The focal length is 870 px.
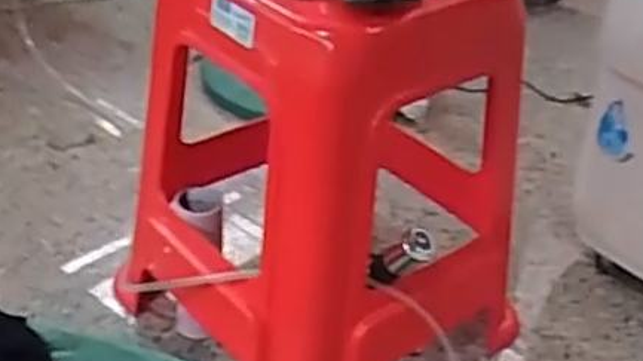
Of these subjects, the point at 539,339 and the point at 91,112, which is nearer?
the point at 539,339

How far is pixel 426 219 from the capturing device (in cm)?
141.5

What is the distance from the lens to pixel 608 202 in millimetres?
1189

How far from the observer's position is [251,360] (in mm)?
1012

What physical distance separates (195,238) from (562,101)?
0.990 m

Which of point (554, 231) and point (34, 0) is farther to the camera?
point (34, 0)

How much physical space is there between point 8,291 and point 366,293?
542 millimetres

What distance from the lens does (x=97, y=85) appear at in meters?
1.610

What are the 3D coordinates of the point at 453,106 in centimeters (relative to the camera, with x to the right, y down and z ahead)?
(23.7, -13.3, 156.3)

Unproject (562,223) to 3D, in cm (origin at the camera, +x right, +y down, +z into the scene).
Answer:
(38.1, 6.8, 138.5)

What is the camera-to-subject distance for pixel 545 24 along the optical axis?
1949 mm

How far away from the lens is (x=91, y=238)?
1.273 metres

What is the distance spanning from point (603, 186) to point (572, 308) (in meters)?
0.191

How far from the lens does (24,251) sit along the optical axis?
49.61 inches

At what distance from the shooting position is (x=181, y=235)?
41.00 inches

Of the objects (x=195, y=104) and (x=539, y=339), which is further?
(x=195, y=104)

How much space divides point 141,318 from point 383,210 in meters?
0.449

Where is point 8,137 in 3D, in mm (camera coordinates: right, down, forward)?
(-528, -73, 1474)

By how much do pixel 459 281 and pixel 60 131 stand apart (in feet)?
2.637

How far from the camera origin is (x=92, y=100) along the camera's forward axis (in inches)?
62.79

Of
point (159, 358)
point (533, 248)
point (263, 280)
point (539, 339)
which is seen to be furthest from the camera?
point (533, 248)

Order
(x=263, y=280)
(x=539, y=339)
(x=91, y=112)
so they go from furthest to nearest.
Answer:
1. (x=91, y=112)
2. (x=539, y=339)
3. (x=263, y=280)

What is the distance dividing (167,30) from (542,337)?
0.653m
